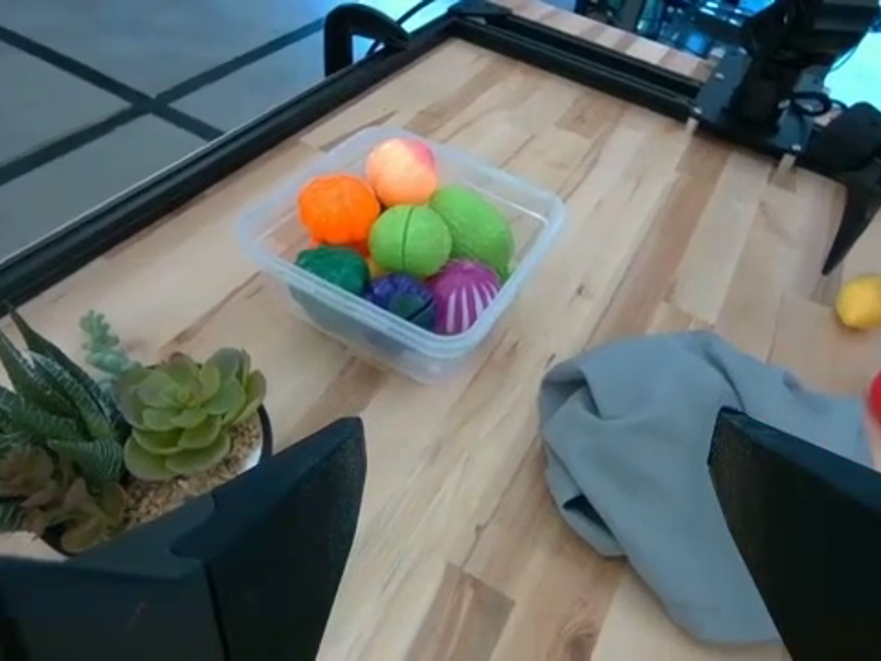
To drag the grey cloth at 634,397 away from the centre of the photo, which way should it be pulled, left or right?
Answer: right
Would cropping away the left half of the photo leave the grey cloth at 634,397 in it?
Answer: yes
